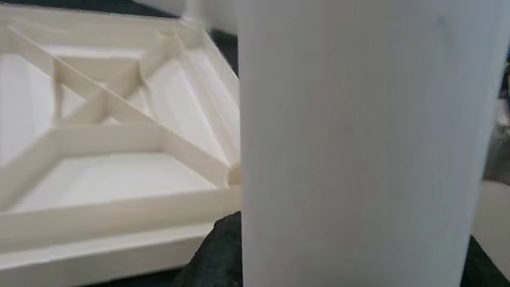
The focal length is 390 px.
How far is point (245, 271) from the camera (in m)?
0.063
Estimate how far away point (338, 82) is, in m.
0.053
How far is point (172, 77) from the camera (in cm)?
44.4
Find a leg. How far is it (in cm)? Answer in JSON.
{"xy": [361, 196], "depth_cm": 5.3}
